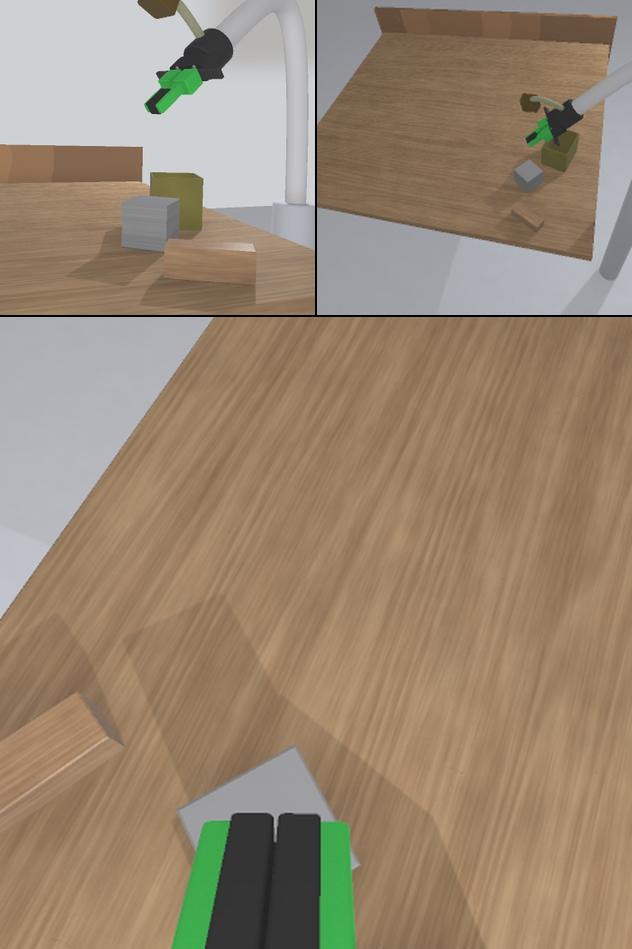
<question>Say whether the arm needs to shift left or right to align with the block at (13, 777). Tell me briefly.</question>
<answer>Confirmed: left.</answer>
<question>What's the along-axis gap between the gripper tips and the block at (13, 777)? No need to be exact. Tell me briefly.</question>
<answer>Approx. 11 centimetres.</answer>
